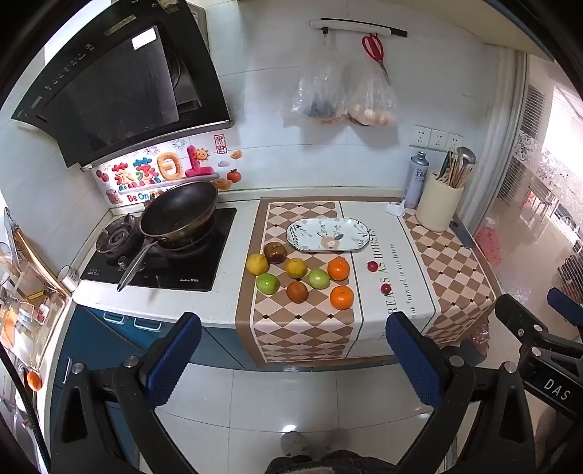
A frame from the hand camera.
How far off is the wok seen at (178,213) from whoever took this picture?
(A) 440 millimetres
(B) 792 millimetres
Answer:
(B) 792 millimetres
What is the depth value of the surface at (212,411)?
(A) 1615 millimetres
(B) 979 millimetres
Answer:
(B) 979 millimetres
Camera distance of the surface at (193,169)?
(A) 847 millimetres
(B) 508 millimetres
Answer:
(A) 847 millimetres
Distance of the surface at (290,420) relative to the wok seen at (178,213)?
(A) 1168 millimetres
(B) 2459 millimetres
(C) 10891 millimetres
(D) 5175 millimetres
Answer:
(A) 1168 millimetres
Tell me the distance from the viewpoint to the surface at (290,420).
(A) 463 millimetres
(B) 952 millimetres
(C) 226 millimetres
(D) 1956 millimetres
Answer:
(B) 952 millimetres
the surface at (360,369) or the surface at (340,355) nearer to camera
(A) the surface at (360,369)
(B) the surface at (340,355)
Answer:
(B) the surface at (340,355)
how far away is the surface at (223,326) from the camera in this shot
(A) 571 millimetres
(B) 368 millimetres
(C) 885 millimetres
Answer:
(A) 571 millimetres
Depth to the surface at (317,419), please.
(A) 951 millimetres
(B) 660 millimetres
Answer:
(A) 951 millimetres
